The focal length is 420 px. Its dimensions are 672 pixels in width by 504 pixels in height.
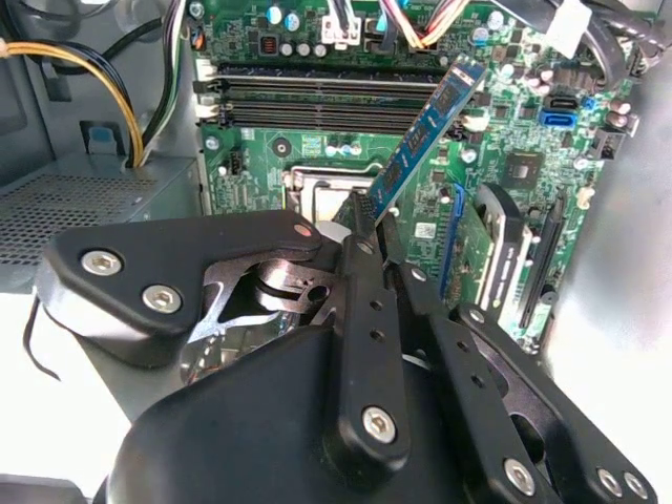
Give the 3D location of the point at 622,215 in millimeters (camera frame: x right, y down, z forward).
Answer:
(164, -19, 235)

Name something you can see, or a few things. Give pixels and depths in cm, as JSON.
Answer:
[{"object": "long black slot rails", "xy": [316, 110], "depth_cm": 24.0}]

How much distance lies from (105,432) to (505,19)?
0.799ft

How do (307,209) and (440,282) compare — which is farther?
(440,282)

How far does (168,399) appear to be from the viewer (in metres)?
0.06

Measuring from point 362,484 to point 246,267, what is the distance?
0.06 meters

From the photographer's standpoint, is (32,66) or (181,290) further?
(32,66)

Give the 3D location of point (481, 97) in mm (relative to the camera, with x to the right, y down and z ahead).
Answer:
(77, -80, 218)

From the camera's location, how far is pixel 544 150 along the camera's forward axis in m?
0.25

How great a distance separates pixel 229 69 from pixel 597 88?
18.1 centimetres

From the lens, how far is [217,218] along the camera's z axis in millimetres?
103

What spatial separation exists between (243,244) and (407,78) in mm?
163

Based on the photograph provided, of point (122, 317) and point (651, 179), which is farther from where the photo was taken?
point (651, 179)

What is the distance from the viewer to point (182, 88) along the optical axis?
0.25m

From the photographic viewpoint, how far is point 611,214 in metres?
0.24

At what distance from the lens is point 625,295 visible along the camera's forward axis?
23.0cm

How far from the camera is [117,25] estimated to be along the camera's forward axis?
237 millimetres

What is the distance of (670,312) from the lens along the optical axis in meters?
0.20
